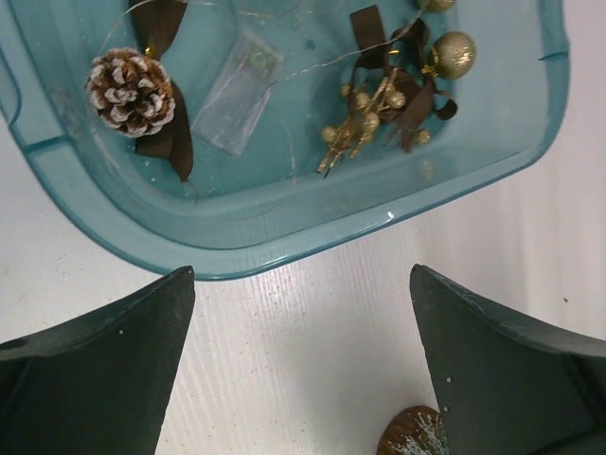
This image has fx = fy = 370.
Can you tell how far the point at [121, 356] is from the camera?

The point at [121, 356] sits 0.090 m from the camera.

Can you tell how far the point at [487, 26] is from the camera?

Along the camera's viewing axis, the point at [487, 26] is 0.352 m out.

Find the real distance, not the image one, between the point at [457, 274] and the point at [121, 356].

The actual distance between the point at [457, 274] and the point at [121, 356] is close to 0.339 m.

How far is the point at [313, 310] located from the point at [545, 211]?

The 3D distance between the point at [313, 310] and the point at [545, 211] comes to 0.324 m.

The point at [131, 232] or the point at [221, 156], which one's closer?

For the point at [221, 156] versus the point at [131, 232], closer to the camera is the point at [131, 232].

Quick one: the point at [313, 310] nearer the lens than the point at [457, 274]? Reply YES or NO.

YES

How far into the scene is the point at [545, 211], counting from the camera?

The estimated depth of the point at [545, 211] from the camera is 0.432 m.

